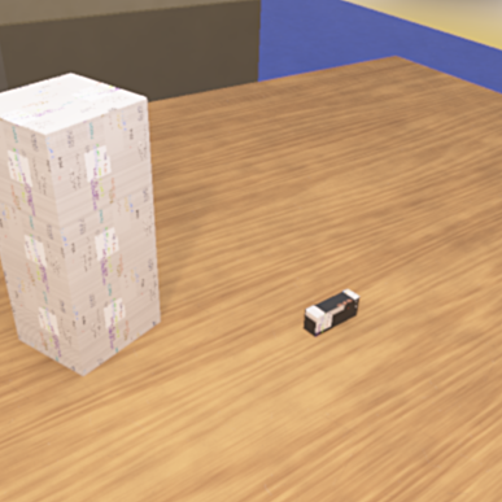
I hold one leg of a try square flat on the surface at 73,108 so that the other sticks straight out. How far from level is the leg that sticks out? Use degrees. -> 90°
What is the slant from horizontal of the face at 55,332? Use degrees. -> 90°
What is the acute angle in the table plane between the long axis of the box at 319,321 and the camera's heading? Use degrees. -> 50°
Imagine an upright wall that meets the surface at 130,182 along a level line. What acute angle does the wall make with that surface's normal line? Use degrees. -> 90°
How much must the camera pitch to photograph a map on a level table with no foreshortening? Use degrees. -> 58°
